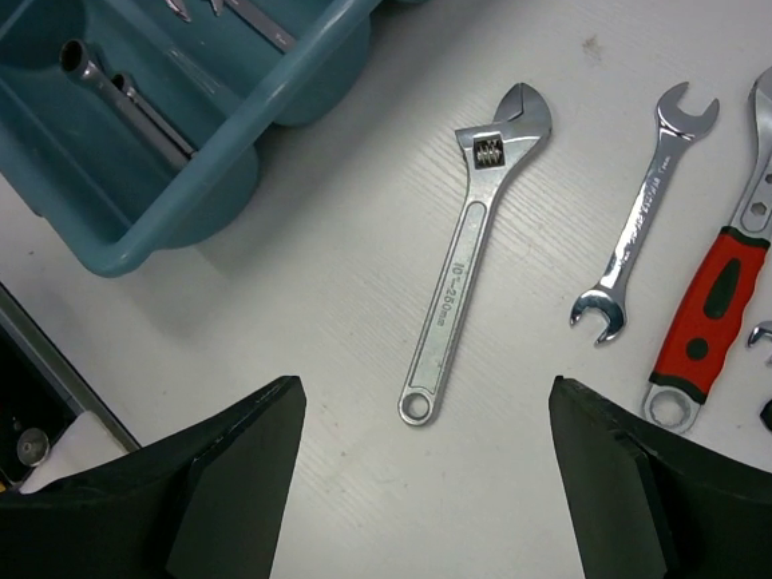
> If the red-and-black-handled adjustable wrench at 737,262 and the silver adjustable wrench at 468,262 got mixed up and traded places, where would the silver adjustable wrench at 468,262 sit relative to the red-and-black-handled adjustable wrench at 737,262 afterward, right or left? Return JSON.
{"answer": "right"}
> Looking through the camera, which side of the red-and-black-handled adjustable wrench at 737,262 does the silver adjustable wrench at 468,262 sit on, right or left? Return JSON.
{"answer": "left"}
